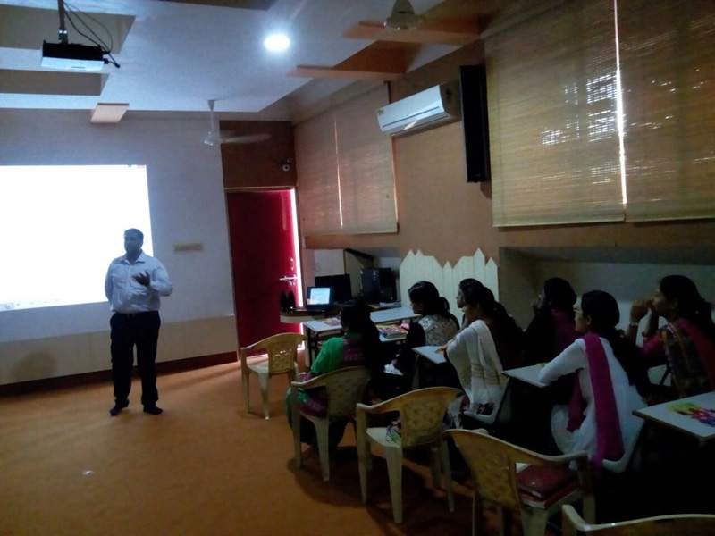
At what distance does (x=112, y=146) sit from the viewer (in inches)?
231

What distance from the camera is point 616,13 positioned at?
9.46 ft

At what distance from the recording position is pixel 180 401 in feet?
16.4

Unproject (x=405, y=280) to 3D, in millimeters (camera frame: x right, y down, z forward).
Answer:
(414, 112, 4949)

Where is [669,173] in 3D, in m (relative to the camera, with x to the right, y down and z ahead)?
(1.49, -0.45, 2.72)

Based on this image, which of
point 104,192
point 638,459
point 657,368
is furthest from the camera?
point 104,192

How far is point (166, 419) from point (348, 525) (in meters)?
2.30

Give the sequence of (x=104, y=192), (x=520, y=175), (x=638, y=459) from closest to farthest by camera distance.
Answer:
(x=638, y=459) < (x=520, y=175) < (x=104, y=192)

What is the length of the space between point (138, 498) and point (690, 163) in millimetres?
3312

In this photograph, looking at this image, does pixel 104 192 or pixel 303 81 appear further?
pixel 104 192

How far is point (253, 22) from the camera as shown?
3.24m

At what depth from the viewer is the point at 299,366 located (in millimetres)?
5926

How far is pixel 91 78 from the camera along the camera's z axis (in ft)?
15.0

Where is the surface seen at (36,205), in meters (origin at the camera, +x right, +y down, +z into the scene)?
(-3.15, -0.61, 5.60)

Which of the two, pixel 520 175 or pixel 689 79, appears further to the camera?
pixel 520 175

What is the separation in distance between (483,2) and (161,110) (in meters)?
3.38

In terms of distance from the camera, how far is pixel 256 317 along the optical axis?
6.72 meters

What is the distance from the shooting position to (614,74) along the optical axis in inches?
115

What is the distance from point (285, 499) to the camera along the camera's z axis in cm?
303

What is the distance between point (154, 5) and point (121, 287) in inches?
93.2

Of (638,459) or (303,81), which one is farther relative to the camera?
(303,81)

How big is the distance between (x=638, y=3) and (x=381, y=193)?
2685 millimetres

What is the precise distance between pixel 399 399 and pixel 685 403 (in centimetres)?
114
